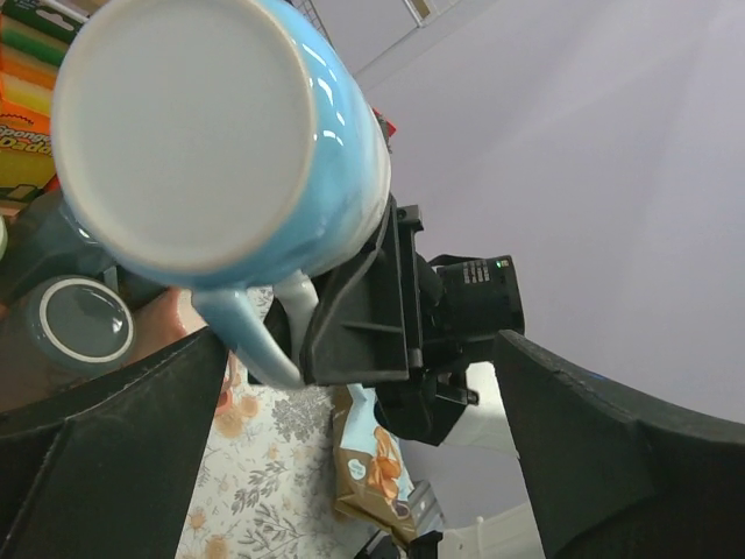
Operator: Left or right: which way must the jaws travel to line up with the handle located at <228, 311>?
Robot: left
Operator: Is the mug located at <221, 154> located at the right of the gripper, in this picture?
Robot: Nope
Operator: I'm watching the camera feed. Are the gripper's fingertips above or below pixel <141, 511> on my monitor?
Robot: Above
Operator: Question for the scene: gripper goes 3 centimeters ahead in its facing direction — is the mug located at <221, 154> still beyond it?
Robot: Nope
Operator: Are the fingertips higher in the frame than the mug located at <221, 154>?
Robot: Nope
